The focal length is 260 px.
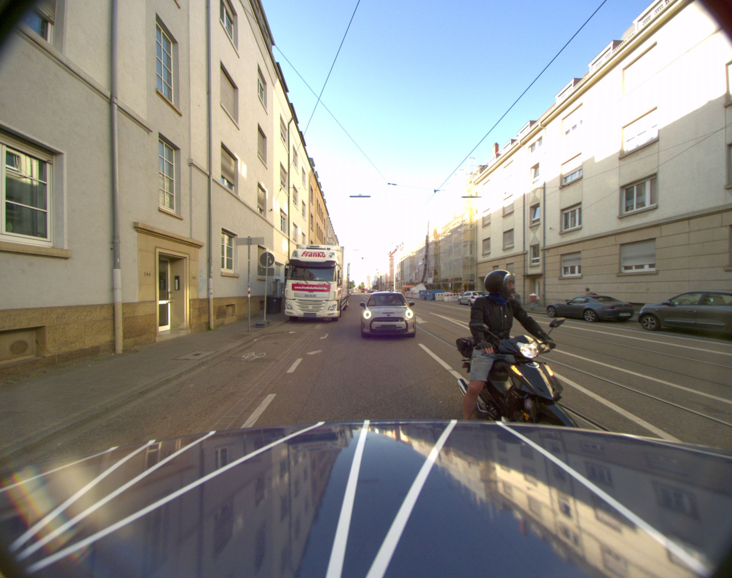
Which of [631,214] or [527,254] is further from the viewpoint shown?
[527,254]

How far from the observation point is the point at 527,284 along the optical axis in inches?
872

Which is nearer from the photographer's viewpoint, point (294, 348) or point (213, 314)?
point (294, 348)

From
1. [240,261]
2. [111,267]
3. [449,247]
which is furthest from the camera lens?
[449,247]

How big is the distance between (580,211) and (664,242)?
576cm

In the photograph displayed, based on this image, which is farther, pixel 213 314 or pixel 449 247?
pixel 449 247

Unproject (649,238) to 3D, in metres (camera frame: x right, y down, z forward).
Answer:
(14.19, -2.69, 12.94)

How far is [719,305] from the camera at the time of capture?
25.9 ft

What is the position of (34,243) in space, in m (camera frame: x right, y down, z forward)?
(-5.75, -0.84, 4.43)

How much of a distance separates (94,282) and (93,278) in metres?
0.08

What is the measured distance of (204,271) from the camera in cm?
893

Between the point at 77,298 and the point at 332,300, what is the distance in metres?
7.71

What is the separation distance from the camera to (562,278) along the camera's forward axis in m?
18.4

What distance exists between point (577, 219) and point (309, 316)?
18.6m

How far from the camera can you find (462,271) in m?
30.9

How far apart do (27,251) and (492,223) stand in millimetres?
31000

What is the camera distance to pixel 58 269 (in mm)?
4562

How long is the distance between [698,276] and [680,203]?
11.2 feet

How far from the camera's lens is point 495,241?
27229 mm

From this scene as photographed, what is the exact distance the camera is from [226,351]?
669 cm

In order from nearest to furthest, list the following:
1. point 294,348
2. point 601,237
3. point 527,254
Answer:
point 294,348, point 601,237, point 527,254

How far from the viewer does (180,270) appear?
306 inches

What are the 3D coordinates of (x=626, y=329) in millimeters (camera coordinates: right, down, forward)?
(10712, 1557, 10632)
